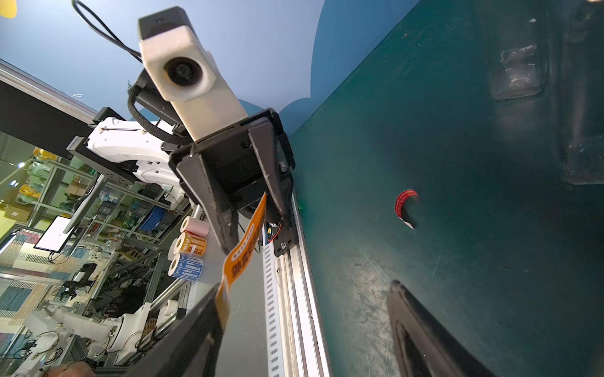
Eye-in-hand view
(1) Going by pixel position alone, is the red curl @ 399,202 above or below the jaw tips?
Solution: The red curl @ 399,202 appears above the jaw tips in the frame.
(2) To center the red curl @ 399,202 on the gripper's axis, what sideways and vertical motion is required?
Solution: Aligning the claw with the red curl @ 399,202 in the gripper's own frame takes 15.5cm to the right and 10.0cm down.
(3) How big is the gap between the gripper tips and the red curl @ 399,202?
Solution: Straight-line range from the fingertips to the red curl @ 399,202: 29.3cm.
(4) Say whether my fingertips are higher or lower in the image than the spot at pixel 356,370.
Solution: The fingertips are higher in the image.
